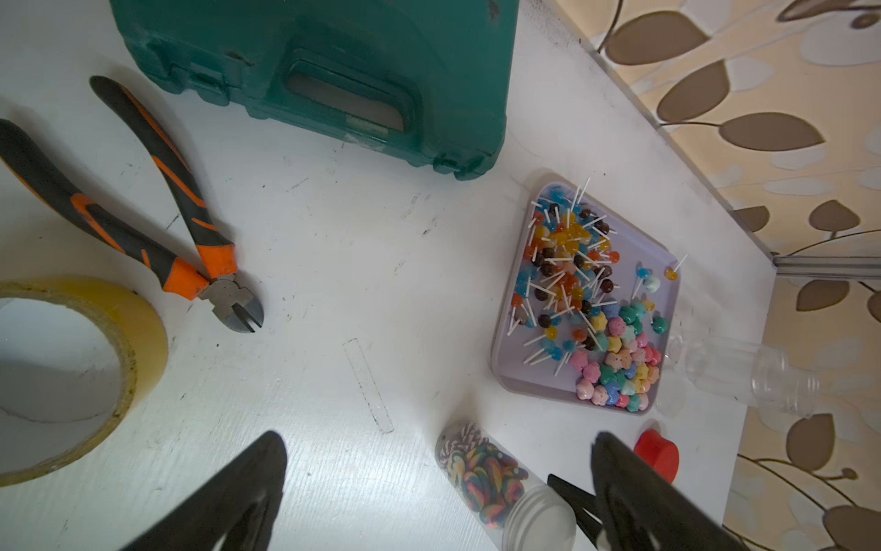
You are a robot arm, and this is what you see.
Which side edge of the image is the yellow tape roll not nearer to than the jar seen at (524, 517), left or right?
right
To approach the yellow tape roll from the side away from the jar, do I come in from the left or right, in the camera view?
left
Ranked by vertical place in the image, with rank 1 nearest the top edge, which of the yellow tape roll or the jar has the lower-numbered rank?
the yellow tape roll
